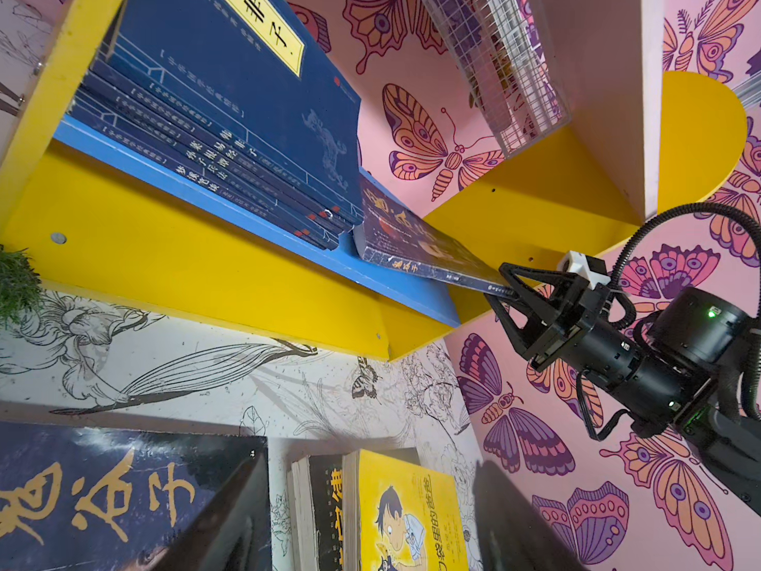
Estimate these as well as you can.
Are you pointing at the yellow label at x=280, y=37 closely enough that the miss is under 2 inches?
no
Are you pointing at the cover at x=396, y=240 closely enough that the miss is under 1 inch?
no
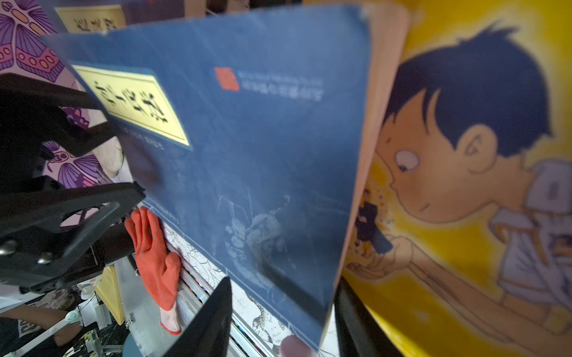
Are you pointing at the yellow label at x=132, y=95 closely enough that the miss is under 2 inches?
no
